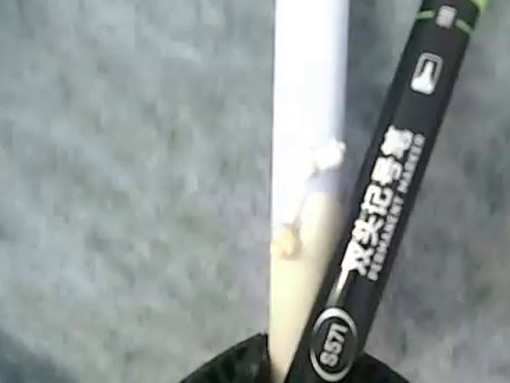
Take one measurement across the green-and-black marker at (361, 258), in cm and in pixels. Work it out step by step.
Real size: about 1.0 cm
Edge pixels: (336, 249), (389, 269)
Size in pixels = sqrt((389 - 336)^2 + (269 - 249)^2) = 57 px
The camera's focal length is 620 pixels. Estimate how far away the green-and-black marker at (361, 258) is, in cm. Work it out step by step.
Depth = focal length * real size / size in pixels = 620 * 1.0 / 57 = 10.9 cm
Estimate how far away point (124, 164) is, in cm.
12.6
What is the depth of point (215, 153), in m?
0.125
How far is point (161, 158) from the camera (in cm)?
12.5
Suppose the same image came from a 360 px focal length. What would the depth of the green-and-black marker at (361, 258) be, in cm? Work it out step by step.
Depth = focal length * real size / size in pixels = 360 * 1.0 / 57 = 6.3 cm
